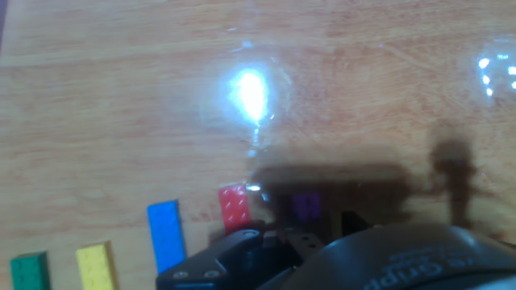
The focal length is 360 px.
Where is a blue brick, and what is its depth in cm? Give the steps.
Position in the image: (162, 212)
Edges: (151, 239), (182, 234)
Size in pixels = sqrt((182 - 151)**2 + (239 - 234)**2) = 31 px
Actual size ~ 1.8 cm
Depth = focal length * actual size / size in pixels = 360 * 1.8 / 31 = 20.9 cm
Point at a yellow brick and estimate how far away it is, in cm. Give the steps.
Position in the image: (95, 269)
Edges: (80, 272), (110, 266)
Size in pixels = sqrt((110 - 80)**2 + (272 - 266)**2) = 31 px
Actual size ~ 1.7 cm
Depth = focal length * actual size / size in pixels = 360 * 1.7 / 31 = 19.7 cm
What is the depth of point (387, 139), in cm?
22.6
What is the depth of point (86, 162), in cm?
22.2
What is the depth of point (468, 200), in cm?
22.8
